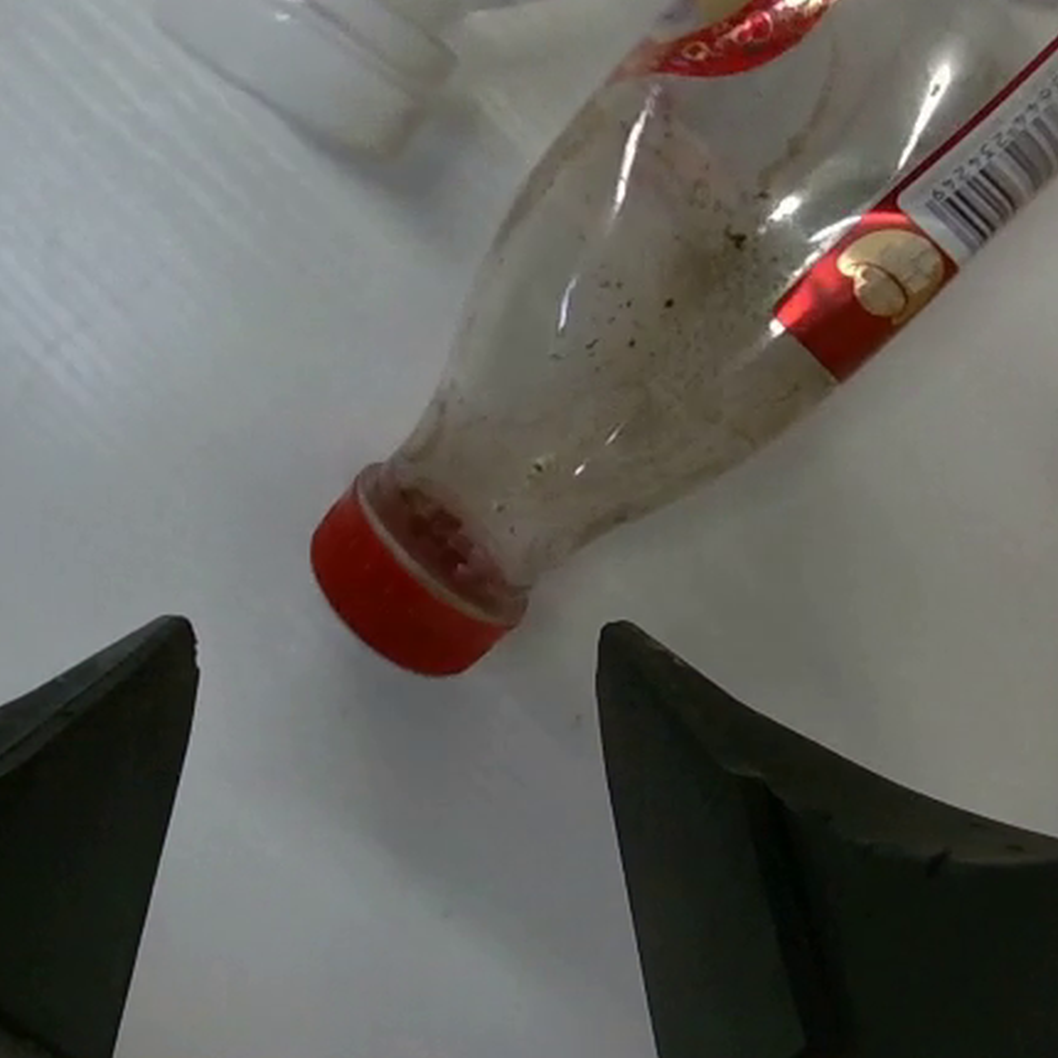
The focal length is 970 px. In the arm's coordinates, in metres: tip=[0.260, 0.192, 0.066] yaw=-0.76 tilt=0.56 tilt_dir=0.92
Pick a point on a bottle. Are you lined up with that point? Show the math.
Bottle: pixel (855, 104)
Going straight down, the gripper lands at: (405, 591)
Offset right in the picture ≈ 0.062 m
Offset up in the picture ≈ 0.077 m
Picture right, in the arm's axes = (cos(yaw), sin(yaw)) = (cos(-0.76), sin(-0.76)) = (0.725, -0.689)
Picture up, in the arm's axes = (-sin(yaw), cos(yaw)) = (0.689, 0.725)
Move = offset right * picture right + offset up * picture up = 0.062 * (0.725, -0.689) + 0.077 * (0.689, 0.725) = (0.098, 0.013) m
Goal = tip + move = (0.260, 0.192) + (0.098, 0.013) = (0.358, 0.205) m
Length of the move = sqrt(0.098^2 + 0.013^2) = 0.099 m
Lined up (within 0.02 m)? 0.099 >= 0.02, so no
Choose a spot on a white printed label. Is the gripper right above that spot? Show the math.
White printed label: pixel (985, 178)
Going straight down, the gripper lands at: (405, 591)
Offset right in the picture ≈ 0.080 m
Offset up in the picture ≈ 0.068 m
Picture right, in the arm's axes = (cos(yaw), sin(yaw)) = (cos(-0.76), sin(-0.76)) = (0.725, -0.689)
Picture up, in the arm's axes = (-sin(yaw), cos(yaw)) = (0.689, 0.725)
Move = offset right * picture right + offset up * picture up = 0.080 * (0.725, -0.689) + 0.068 * (0.689, 0.725) = (0.105, -0.006) m
Goal = tip + move = (0.260, 0.192) + (0.105, -0.006) = (0.365, 0.186) m
Length of the move = sqrt(0.105^2 + (-0.006)^2) = 0.105 m
Lined up (within 0.02 m)? 0.105 >= 0.02, so no
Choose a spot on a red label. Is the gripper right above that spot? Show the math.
Red label: pixel (904, 252)
Going straight down, the gripper lands at: (405, 591)
Offset right in the picture ≈ 0.072 m
Offset up in the picture ≈ 0.058 m
Picture right, in the arm's axes = (cos(yaw), sin(yaw)) = (cos(-0.76), sin(-0.76)) = (0.725, -0.689)
Picture up, in the arm's axes = (-sin(yaw), cos(yaw)) = (0.689, 0.725)
Move = offset right * picture right + offset up * picture up = 0.072 * (0.725, -0.689) + 0.058 * (0.689, 0.725) = (0.092, -0.008) m
Goal = tip + move = (0.260, 0.192) + (0.092, -0.008) = (0.352, 0.184) m
Length of the move = sqrt(0.092^2 + (-0.008)^2) = 0.092 m
Lined up (within 0.02 m)? 0.092 >= 0.02, so no
